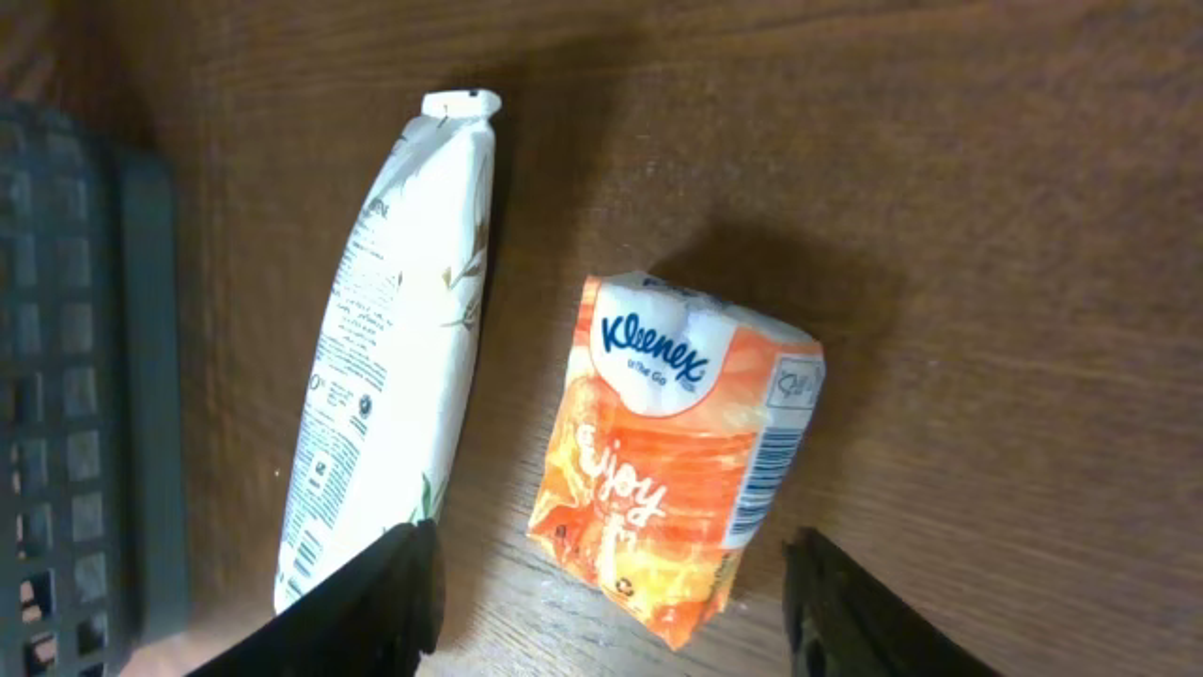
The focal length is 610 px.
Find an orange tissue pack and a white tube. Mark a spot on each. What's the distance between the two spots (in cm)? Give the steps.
Orange tissue pack: at (696, 375), depth ≈ 12.7 cm
White tube: at (390, 378), depth ≈ 18.8 cm
Difference in the image plane ≈ 8.5 cm
Depth difference = 18.8 − 12.7 = 6.1 cm
Straight-line distance = √(difference in the image plane² + depth difference²) = √(8.5² + 6.1²) = 10.5 cm
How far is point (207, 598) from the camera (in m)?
0.375
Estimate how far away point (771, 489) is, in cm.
13.2
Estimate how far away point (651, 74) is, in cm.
16.1
